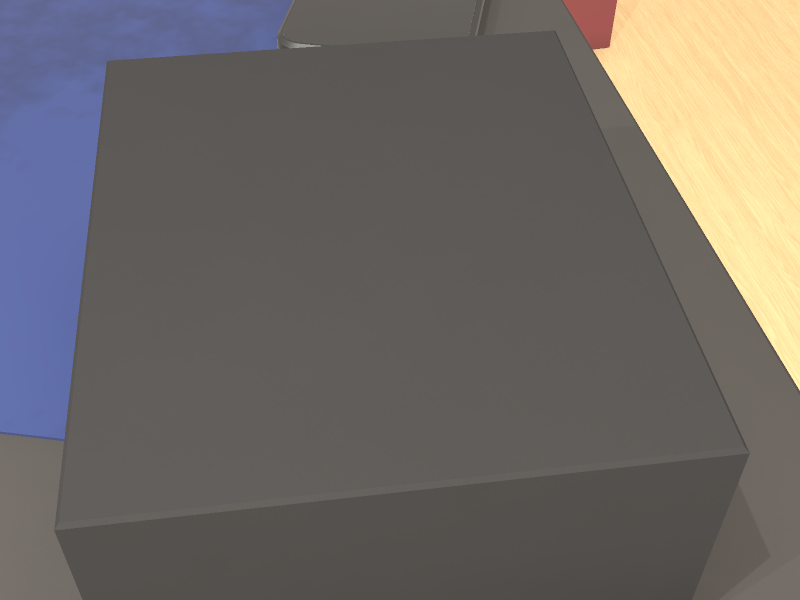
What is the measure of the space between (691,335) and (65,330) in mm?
163

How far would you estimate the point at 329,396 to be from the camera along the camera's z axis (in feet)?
0.592

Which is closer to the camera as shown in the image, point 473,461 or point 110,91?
point 473,461

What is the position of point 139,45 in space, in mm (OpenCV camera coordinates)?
(-93, -90, 373)

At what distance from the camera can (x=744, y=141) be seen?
6.253 feet

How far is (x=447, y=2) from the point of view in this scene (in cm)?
38.0

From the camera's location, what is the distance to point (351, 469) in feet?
0.556

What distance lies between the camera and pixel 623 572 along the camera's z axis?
0.195m

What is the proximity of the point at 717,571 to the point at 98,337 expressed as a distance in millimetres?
138

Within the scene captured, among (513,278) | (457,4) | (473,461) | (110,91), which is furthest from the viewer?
(457,4)

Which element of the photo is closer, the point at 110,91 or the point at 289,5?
the point at 110,91

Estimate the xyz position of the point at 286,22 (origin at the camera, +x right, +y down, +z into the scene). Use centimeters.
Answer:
(-4.0, -9.7, 36.9)

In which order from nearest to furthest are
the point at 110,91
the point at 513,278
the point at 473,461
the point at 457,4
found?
the point at 473,461 < the point at 513,278 < the point at 110,91 < the point at 457,4

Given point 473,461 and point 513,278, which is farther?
point 513,278

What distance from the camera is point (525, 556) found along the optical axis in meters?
0.187

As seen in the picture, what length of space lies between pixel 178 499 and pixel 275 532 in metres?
0.017

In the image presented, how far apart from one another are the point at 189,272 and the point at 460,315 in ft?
0.173

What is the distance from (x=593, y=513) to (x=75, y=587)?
0.113 m

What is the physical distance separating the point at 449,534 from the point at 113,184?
10.3cm

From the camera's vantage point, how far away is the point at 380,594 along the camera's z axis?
18.9 centimetres

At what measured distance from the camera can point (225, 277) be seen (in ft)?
0.660

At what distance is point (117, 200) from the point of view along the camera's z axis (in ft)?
0.713

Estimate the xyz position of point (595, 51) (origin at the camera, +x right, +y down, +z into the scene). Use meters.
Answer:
(0.394, -0.501, 2.119)
